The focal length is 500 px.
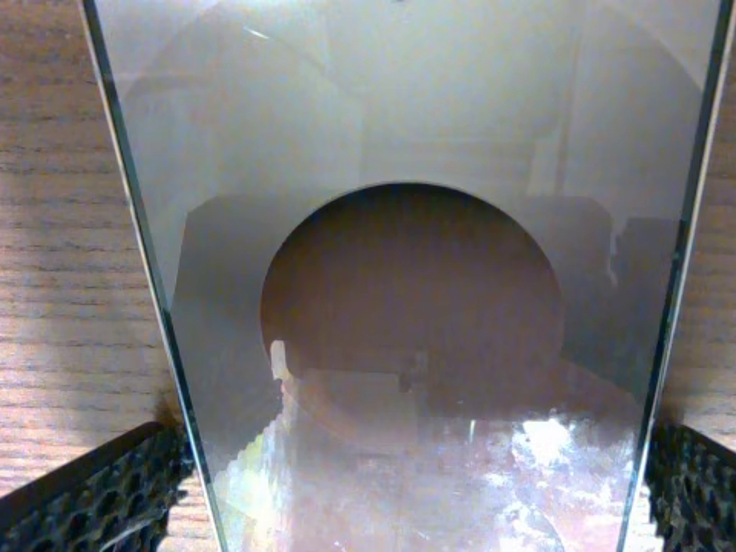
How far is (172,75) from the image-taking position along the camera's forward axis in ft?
0.24

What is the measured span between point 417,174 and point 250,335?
39mm

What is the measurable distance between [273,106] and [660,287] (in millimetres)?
66

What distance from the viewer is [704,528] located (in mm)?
77

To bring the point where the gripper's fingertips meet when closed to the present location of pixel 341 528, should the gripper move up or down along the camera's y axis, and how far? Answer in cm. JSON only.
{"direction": "down", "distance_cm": 1.7}

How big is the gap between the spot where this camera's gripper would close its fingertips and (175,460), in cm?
4.6

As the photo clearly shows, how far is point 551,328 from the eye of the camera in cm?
8.0

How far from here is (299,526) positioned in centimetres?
10.2

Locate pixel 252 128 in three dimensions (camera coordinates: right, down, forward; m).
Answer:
(-0.016, -0.021, 0.073)

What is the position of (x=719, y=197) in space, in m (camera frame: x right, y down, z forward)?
(0.054, -0.012, 0.071)

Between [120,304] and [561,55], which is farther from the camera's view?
[120,304]

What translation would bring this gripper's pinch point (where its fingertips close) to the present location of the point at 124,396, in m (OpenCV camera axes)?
(-0.054, -0.011, 0.002)

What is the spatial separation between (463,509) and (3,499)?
0.07 meters

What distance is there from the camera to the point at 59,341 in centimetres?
9.4

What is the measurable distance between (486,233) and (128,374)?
0.07m

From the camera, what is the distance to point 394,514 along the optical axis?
98mm

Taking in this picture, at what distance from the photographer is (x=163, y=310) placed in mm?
89

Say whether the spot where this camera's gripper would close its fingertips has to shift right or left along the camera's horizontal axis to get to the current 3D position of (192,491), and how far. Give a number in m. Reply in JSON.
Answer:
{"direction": "left", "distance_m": 0.044}

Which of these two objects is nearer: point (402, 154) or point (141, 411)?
point (402, 154)

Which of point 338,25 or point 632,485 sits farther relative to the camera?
point 632,485

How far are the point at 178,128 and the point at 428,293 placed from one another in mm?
45

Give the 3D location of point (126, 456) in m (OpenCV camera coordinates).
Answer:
(-0.039, 0.030, 0.086)

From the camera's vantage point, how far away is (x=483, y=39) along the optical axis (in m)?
0.07

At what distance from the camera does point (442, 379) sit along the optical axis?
0.280 feet

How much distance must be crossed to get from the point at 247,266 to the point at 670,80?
2.69 inches
